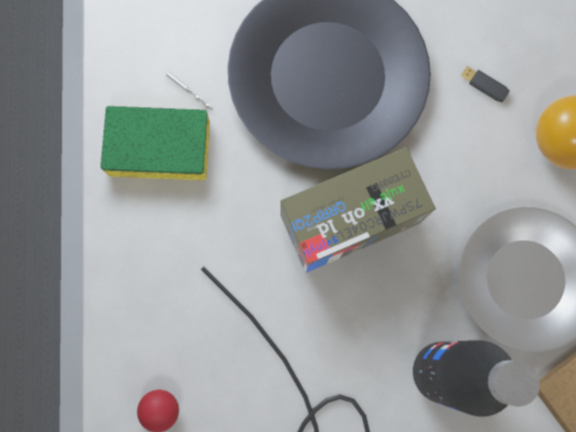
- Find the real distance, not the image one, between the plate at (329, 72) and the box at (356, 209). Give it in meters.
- 0.182 meters
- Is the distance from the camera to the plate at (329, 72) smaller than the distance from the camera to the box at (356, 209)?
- nope
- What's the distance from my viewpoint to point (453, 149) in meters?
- 0.752 meters
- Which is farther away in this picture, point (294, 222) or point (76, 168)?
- point (76, 168)
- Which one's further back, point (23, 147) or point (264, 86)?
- point (23, 147)
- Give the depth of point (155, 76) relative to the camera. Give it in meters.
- 0.765 meters
